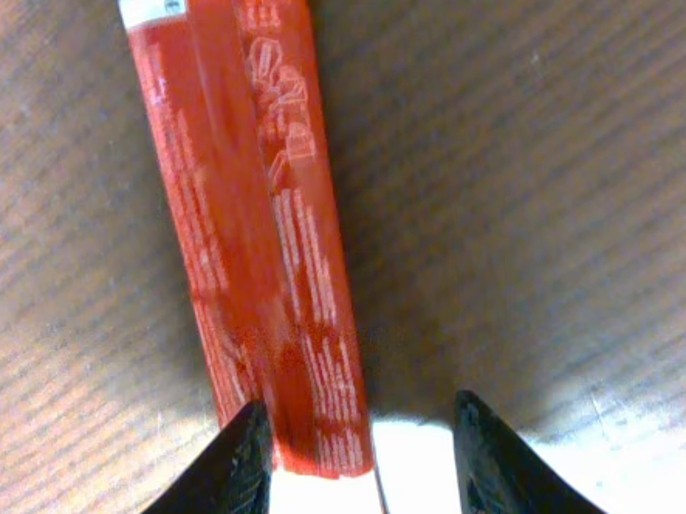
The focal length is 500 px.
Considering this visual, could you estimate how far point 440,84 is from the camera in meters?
0.084

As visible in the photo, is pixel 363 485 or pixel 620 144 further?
pixel 363 485

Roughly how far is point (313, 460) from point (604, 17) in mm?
92

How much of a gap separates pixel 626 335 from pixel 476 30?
0.061m

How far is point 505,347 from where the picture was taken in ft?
0.309

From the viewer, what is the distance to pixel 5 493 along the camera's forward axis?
0.115 meters

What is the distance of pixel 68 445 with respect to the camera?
0.110 m

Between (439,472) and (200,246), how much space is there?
2.59 inches

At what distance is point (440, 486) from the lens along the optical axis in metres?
0.103

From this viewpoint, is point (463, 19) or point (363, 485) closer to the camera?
point (463, 19)

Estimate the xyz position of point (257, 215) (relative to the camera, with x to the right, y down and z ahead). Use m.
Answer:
(-0.014, -0.007, 0.081)

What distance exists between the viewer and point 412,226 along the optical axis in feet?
0.297

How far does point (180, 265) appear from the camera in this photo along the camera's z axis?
3.82 inches

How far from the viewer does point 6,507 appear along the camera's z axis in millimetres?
116

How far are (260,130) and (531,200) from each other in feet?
0.157

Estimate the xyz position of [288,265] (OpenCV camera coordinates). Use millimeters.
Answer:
(-9, 1, 83)

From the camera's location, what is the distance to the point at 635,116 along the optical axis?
0.270 ft

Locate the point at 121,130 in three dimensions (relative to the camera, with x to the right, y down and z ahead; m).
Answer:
(-0.040, -0.023, 0.092)

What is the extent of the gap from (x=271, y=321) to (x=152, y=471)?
52 mm

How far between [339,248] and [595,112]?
49 mm
